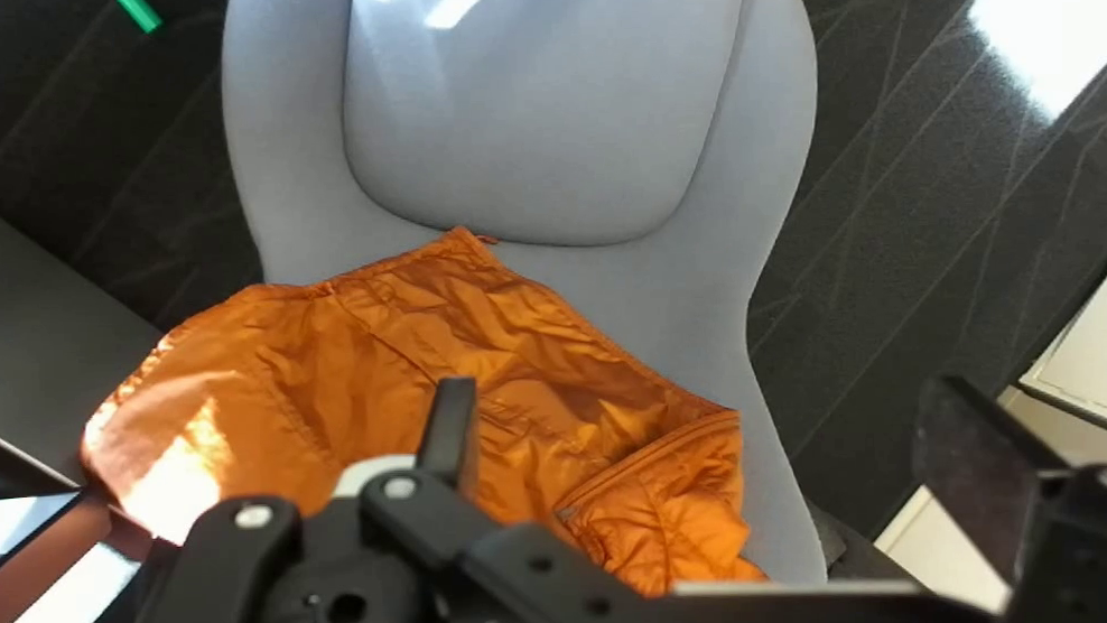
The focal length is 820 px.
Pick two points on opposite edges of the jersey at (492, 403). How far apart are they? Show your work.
Actual size ≈ 56.5 cm
Endpoints: (139, 366), (739, 430)
Size in pixels = √((739 - 139)² + (430 - 366)²) = 603 px
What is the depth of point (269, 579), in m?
0.098
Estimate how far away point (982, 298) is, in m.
1.711
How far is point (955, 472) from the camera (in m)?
0.146
